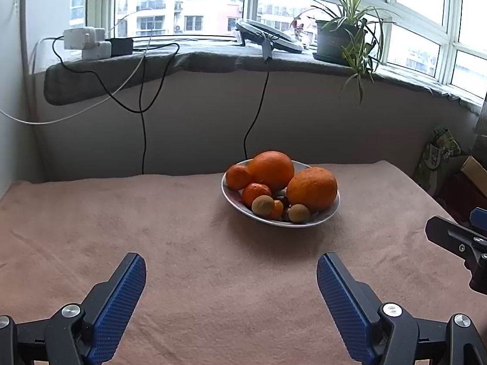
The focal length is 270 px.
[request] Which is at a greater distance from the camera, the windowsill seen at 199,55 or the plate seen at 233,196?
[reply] The windowsill.
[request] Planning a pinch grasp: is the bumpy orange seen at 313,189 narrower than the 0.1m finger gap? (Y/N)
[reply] Y.
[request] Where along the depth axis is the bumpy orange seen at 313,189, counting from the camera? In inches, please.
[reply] 13.3in.
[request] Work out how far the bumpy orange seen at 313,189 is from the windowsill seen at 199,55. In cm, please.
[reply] 35.2cm.
